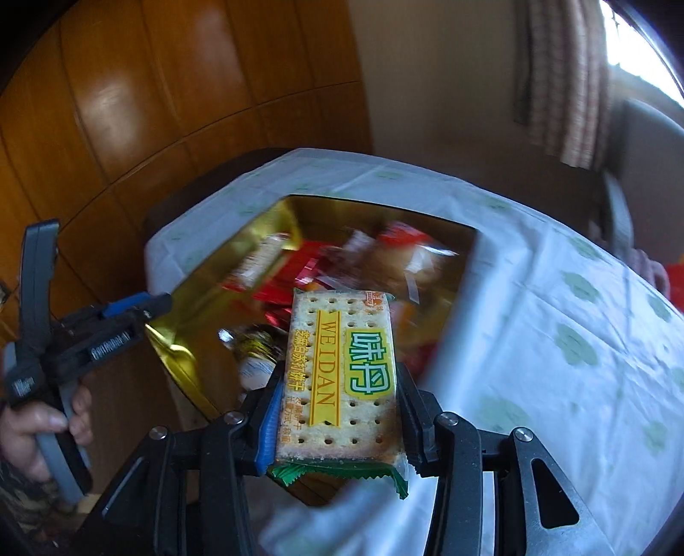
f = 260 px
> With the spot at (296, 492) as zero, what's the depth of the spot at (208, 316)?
Roughly 14.3 centimeters farther from the camera.
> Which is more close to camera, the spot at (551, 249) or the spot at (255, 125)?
That would be the spot at (551, 249).
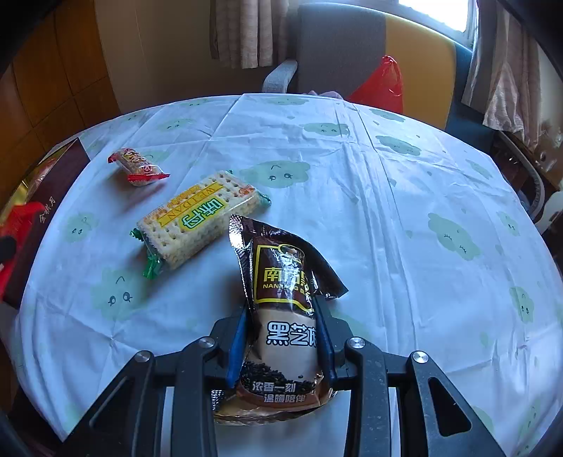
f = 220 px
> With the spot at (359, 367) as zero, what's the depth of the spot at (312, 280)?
Roughly 5.6 centimeters farther from the camera.
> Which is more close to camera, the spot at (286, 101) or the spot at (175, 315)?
That would be the spot at (175, 315).
